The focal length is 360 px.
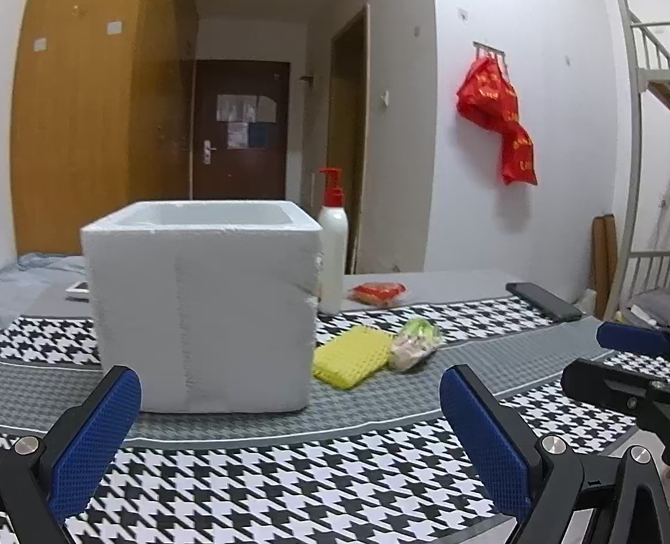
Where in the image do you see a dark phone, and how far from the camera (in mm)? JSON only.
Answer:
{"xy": [546, 300], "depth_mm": 579}

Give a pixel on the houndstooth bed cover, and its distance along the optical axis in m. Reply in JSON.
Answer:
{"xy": [263, 488], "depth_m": 0.214}

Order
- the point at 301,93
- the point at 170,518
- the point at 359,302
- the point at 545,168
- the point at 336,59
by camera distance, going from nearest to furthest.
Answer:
the point at 170,518 → the point at 359,302 → the point at 545,168 → the point at 336,59 → the point at 301,93

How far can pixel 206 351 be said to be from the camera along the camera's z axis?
260 mm

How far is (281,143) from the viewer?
3.769m

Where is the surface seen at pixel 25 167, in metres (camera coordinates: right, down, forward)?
(-1.284, -0.439, 1.056)

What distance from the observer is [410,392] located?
34.1 centimetres

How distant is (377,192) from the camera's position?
2.057 m

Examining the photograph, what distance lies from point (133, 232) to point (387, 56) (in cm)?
200.3

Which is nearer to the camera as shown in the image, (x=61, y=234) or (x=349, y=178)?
(x=61, y=234)

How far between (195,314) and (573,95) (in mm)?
2306

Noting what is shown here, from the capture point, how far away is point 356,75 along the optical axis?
8.639 ft

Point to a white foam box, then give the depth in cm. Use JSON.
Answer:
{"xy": [202, 312], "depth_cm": 24.9}

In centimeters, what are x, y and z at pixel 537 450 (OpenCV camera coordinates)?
(5.0, 4.2, 6.9)

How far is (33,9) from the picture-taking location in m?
0.823

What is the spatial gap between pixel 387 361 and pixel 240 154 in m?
3.720

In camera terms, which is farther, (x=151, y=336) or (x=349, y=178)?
(x=349, y=178)

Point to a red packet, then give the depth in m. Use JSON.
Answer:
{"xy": [376, 293], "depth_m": 0.548}

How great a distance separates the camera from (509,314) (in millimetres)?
543

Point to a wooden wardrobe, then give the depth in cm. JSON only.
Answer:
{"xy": [99, 89], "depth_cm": 107.3}

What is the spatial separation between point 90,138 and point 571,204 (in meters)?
2.484

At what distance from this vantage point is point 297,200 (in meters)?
4.013
